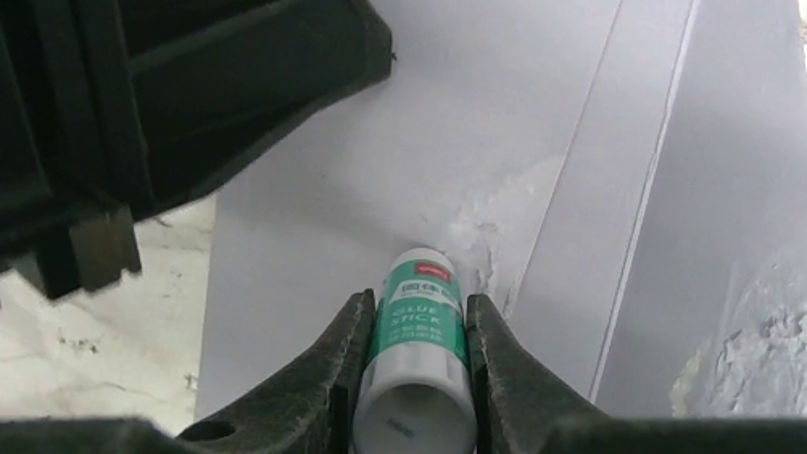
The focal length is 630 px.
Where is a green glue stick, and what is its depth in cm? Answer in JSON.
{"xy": [416, 377], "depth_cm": 9.9}
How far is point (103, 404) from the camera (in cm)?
18.8
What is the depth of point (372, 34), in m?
0.14
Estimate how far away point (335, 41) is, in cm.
13.1
